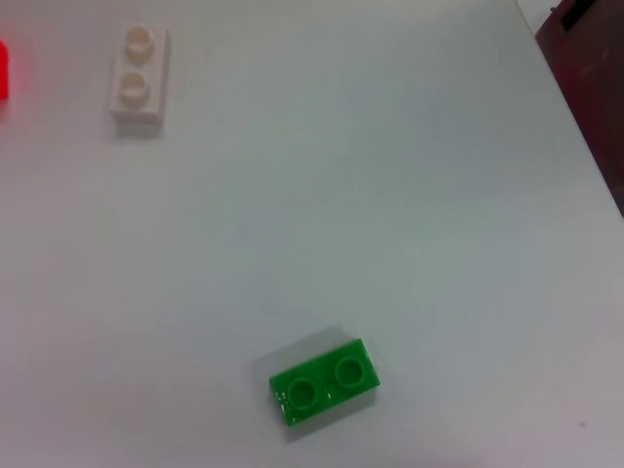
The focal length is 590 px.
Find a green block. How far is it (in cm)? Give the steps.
Location: (341, 374)
Edges: (278, 402), (370, 362)
Apparent span = √((370 - 278)² + (402 - 362)²) = 100 px
Physical span ≈ 3.1 cm
Distance from the camera = focal length · physical span / apparent span = 590 · 3.1 / 100 = 18.3 cm
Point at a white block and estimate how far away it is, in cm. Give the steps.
Location: (141, 56)
Edges: (135, 122), (145, 27)
Apparent span = √((145 - 135)² + (122 - 27)²) = 96 px
Physical span ≈ 3.1 cm
Distance from the camera = focal length · physical span / apparent span = 590 · 3.1 / 96 = 19.1 cm
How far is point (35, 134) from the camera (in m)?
0.203
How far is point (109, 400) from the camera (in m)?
0.187
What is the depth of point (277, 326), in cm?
19.4
